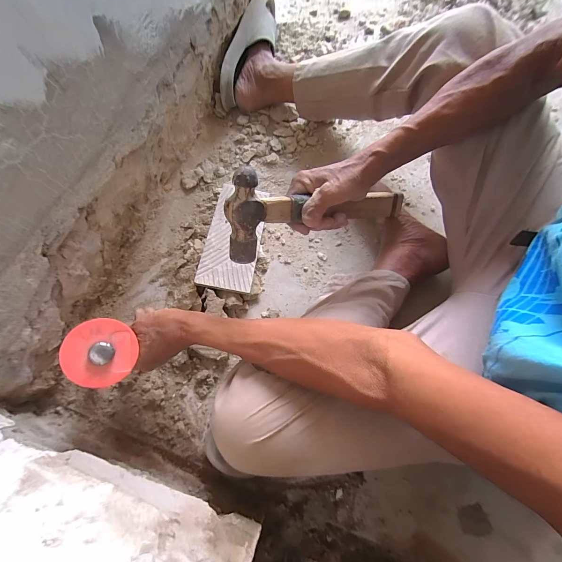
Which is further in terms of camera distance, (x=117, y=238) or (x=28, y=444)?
(x=117, y=238)

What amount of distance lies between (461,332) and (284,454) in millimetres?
245

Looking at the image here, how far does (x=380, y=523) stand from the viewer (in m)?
0.38

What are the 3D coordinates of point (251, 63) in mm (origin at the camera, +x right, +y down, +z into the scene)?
(-63, -457, 622)

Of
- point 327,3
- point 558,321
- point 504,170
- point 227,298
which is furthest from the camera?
point 327,3

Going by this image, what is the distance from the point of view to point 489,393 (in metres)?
0.19

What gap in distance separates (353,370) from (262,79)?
2.052 ft

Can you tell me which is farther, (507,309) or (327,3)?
(327,3)

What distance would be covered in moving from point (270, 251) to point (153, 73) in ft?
1.05

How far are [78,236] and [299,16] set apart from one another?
2.703ft

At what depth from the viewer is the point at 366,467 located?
31.5 centimetres

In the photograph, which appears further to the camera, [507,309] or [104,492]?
[507,309]

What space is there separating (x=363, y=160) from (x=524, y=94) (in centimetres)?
18.8

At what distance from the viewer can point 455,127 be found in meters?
0.36

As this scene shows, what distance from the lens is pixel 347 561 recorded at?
39.6cm

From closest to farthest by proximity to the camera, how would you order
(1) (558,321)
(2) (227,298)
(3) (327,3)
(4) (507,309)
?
(1) (558,321) < (4) (507,309) < (2) (227,298) < (3) (327,3)

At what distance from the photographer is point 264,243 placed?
554 mm

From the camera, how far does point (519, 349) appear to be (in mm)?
222

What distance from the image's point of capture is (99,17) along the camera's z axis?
334mm

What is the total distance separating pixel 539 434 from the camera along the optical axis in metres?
0.16

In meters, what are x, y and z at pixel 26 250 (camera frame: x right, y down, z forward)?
(-0.297, -0.036, 0.337)

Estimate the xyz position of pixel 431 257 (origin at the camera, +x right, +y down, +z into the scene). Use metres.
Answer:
(0.241, -0.038, 0.468)

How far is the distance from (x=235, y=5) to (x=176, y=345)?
2.174ft
